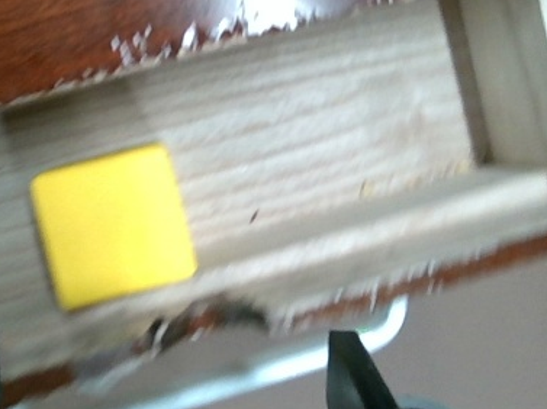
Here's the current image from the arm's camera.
Is the handle located on the left relative to the gripper in this image? Yes or no?

no

Is the block located on the left relative to the gripper in this image? Yes or no?

yes

What is the projected distance from the fingertips to the block along the approach direction?

about 0.041 metres

Would moving the gripper 0.03 metres in its pointing direction leave it still before the handle? Yes or no?

yes

